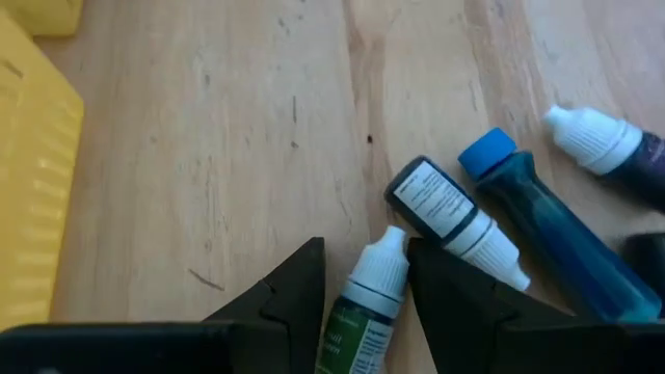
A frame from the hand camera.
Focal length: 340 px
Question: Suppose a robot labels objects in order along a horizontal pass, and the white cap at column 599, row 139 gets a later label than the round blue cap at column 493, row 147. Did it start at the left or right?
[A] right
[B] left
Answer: [B] left

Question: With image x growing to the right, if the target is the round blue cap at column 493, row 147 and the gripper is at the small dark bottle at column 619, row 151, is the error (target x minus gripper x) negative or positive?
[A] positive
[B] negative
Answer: [B] negative

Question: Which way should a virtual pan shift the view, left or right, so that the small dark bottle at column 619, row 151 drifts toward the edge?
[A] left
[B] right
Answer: [A] left

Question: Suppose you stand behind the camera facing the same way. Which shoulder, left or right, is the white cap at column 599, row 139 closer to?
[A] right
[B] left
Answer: [A] right

